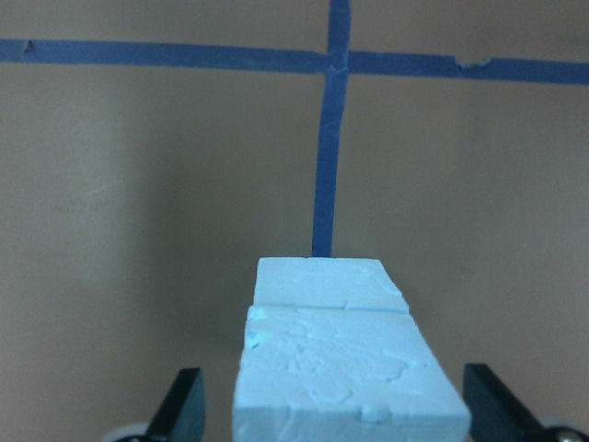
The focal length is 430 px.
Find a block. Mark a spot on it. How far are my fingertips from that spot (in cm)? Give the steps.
Where the fingertips would meet: at (330, 375), depth ≈ 16.0 cm
Block: at (329, 283), depth ≈ 18.2 cm
Ahead = object depth − fingertip depth = 18.2 − 16.0 = 2.2 cm
Right of the fingertips ≈ 0.2 cm
Down from the fingertips ≈ -3.2 cm
Total distance = √(ahead² + right² + down²) = √(2.2² + 0.2² + (-3.2)²) = 3.9 cm
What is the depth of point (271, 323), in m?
0.147
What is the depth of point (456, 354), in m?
0.230
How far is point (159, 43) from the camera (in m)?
0.191
